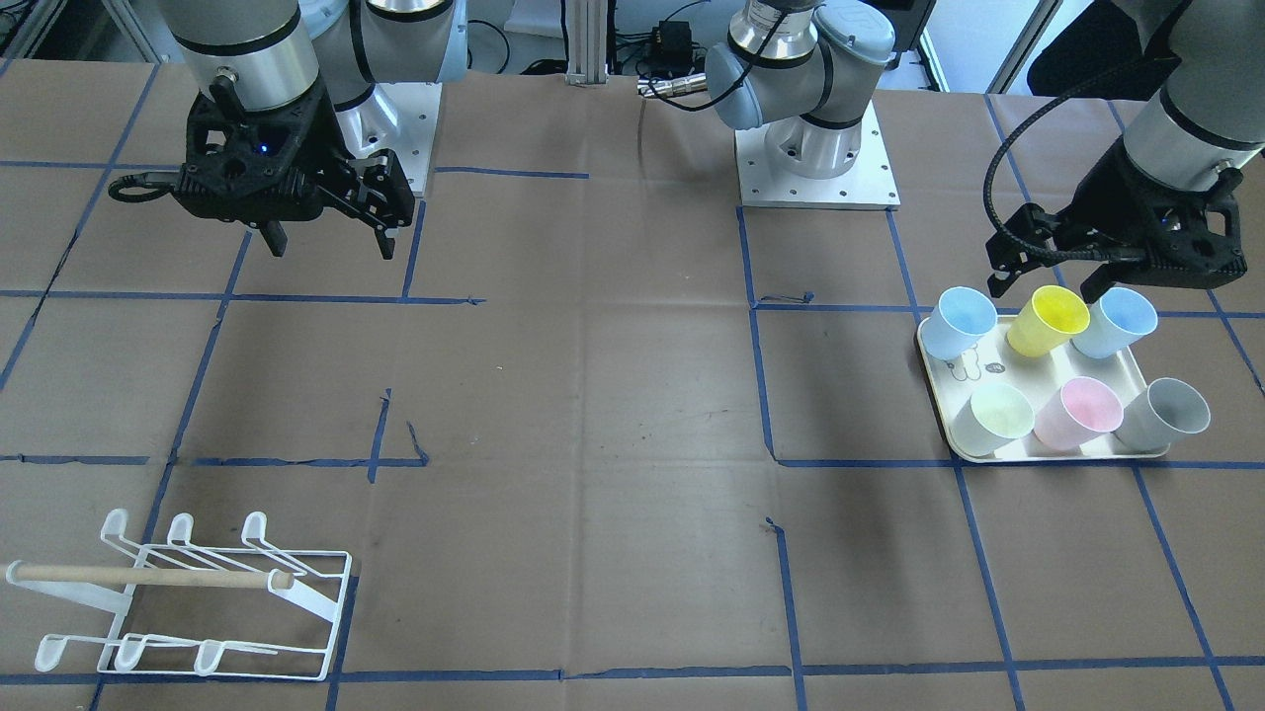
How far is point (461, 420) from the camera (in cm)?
87.4
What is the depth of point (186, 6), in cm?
38.1
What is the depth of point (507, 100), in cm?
116.9
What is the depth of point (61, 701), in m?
0.694
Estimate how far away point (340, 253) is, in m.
0.994
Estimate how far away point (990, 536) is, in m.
0.833
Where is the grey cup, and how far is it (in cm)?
(1170, 410), 87.9 cm
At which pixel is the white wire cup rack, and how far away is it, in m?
(250, 608), 0.746 m
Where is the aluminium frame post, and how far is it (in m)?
(587, 19), 1.087 m
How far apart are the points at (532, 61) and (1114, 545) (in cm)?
205.7
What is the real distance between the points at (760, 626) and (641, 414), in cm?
29.0
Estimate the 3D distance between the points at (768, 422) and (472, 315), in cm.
42.7
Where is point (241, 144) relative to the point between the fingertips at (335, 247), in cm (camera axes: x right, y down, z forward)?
1.4, -3.7, -16.9
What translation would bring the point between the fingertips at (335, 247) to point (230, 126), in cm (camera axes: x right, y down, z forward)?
0.8, -4.8, -16.9
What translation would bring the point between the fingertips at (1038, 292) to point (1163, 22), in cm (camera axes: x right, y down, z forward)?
-3.3, -15.8, -19.8
